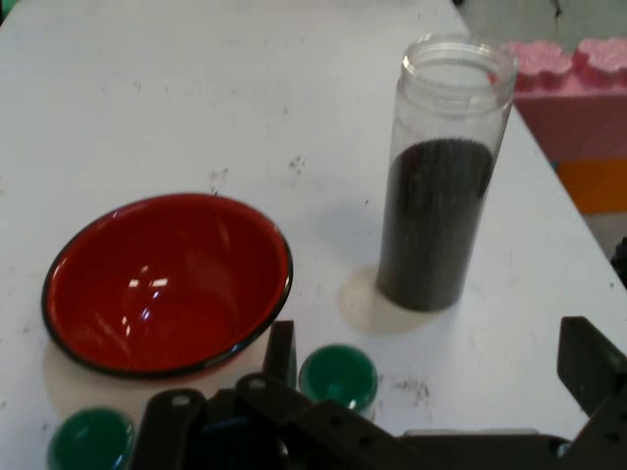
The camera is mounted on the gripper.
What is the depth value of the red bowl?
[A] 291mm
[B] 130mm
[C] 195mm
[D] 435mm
D
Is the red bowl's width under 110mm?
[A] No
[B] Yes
A
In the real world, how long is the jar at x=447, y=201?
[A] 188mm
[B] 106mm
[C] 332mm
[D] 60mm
A
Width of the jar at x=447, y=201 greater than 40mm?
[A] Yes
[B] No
A
